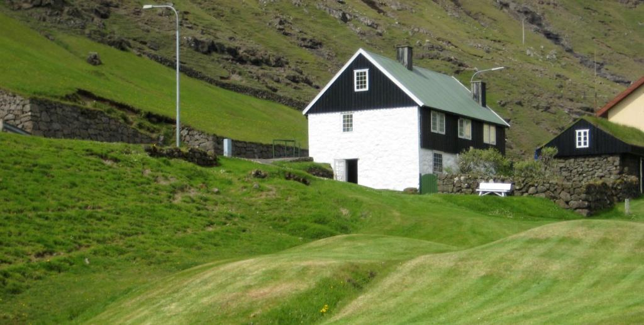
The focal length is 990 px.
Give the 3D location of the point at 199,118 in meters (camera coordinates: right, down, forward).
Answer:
(-9.79, -3.48, 78.56)

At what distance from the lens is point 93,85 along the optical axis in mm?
74312

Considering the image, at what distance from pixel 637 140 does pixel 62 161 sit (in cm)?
4139

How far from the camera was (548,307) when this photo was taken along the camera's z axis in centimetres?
2289

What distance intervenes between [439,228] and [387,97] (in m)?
20.4

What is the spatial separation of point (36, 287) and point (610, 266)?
17.4 meters

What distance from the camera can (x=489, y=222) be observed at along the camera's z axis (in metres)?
46.1

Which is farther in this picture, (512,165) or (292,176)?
(512,165)

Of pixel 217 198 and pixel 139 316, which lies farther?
pixel 217 198

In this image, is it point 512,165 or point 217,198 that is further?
point 512,165

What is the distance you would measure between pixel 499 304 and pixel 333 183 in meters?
28.1

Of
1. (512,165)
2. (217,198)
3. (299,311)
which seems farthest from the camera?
(512,165)

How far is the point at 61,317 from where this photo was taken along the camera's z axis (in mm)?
29141

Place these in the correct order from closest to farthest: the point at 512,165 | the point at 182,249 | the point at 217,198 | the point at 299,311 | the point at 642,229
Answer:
1. the point at 299,311
2. the point at 642,229
3. the point at 182,249
4. the point at 217,198
5. the point at 512,165

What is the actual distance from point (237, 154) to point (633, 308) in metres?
53.0

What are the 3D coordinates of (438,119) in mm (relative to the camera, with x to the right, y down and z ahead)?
(7576, -2813, 64438)

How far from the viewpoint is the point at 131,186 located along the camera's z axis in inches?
1666

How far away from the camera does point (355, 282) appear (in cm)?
2733

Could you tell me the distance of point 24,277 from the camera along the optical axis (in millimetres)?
31500

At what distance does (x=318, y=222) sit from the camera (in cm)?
4441

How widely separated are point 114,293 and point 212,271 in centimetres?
318

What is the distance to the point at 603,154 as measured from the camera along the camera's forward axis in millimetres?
66000

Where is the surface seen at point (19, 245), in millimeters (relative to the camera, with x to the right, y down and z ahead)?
(-10231, 2815, 33344)
